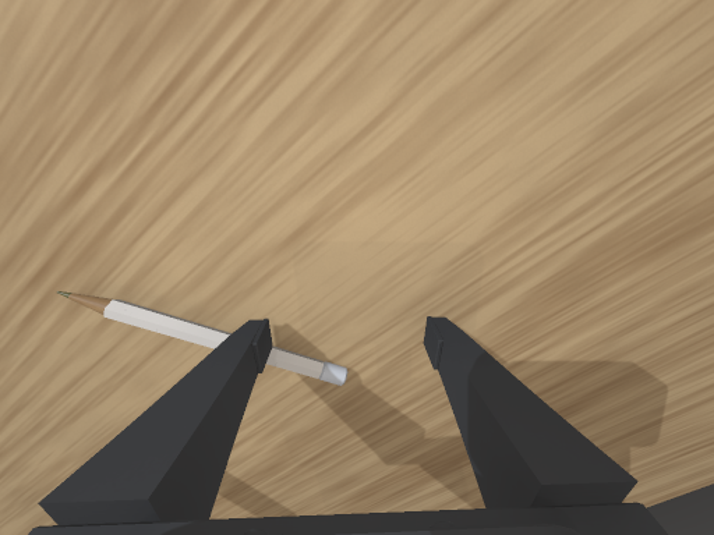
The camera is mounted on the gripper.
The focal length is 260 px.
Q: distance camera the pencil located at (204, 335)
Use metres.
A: Approximately 0.119 m
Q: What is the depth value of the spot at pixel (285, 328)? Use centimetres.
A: Approximately 12.7 cm
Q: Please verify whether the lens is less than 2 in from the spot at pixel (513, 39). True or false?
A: False
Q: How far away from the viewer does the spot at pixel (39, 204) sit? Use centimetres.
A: Approximately 10.2 cm
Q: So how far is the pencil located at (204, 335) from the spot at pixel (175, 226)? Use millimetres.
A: Approximately 50 mm
